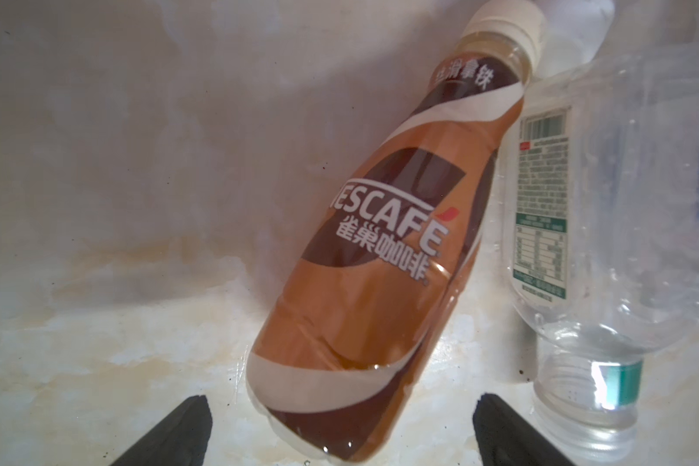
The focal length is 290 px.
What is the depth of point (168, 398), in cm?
13.7
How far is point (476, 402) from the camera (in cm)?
17.4
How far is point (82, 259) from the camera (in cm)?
11.8
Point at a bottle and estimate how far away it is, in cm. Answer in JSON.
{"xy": [354, 324], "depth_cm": 8.4}
